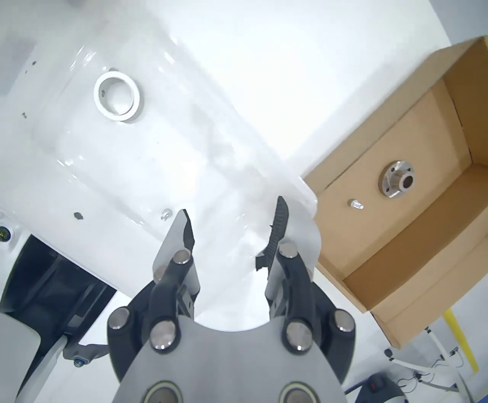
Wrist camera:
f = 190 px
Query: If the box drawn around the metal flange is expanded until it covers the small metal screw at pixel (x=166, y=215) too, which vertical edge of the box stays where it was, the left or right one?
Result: right
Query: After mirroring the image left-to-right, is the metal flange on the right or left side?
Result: left
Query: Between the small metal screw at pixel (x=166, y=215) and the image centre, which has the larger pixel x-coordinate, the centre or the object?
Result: the centre
